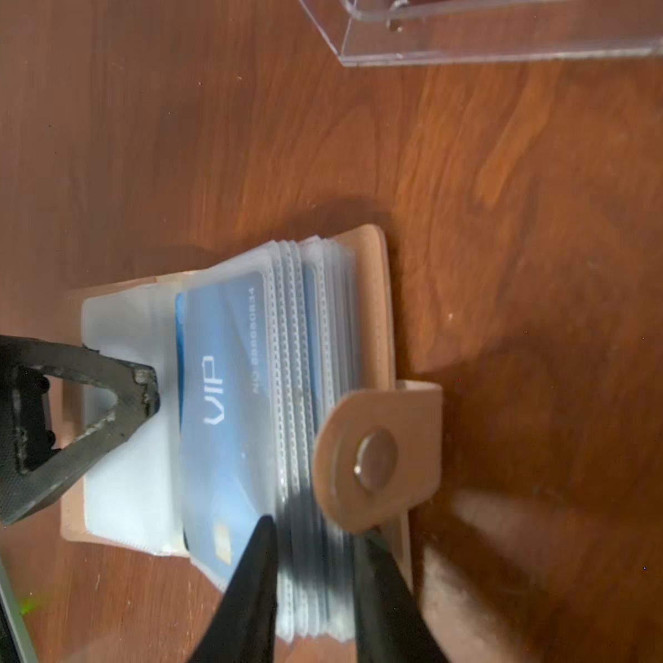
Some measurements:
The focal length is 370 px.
- the blue credit card at (219,403) forward offset from the gripper tips along the gripper's axis (centimeters): 2.4
- the blue credit card at (219,403) side-to-side offset relative to the gripper (centimeters; use signs: + is right): -3.0
